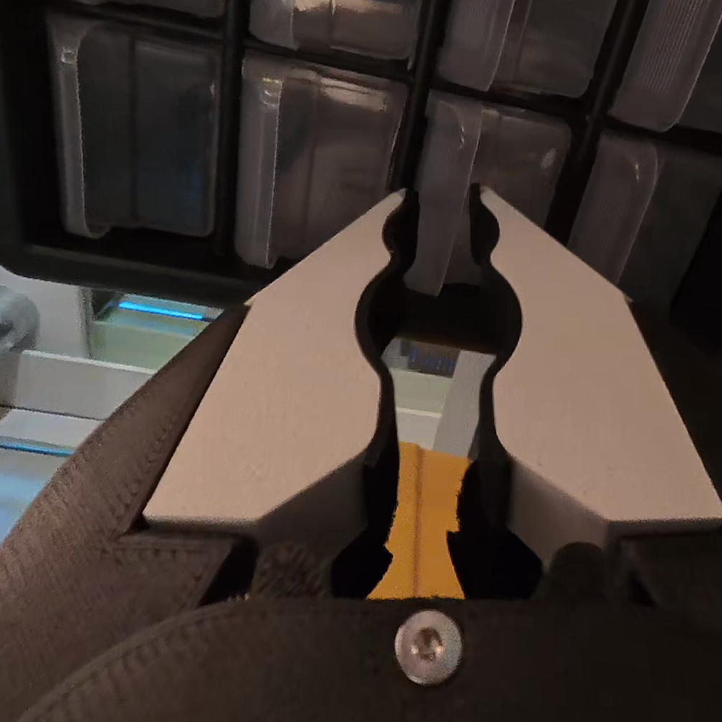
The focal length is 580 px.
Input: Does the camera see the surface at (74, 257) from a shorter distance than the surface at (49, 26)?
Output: Nope.
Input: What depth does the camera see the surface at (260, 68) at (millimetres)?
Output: 134 millimeters.
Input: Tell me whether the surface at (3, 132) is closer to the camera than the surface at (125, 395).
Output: Yep.
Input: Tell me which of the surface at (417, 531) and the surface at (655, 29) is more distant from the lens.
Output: The surface at (417, 531).
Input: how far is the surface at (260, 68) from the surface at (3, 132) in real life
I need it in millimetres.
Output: 62 millimeters.
